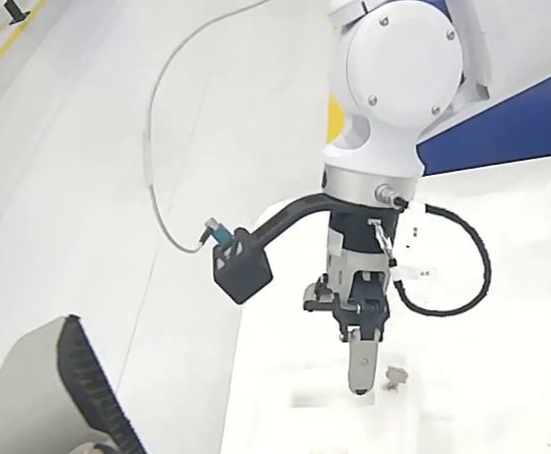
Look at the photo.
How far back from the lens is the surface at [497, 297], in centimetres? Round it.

57cm.

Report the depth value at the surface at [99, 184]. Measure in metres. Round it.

The surface at [99, 184] sits about 2.26m away.

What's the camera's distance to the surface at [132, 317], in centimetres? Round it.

163cm or so.

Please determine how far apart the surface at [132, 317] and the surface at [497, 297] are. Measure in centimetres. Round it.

Straight line: 132cm.

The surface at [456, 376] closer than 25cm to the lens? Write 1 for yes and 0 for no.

0

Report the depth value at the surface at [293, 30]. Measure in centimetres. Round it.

269cm.

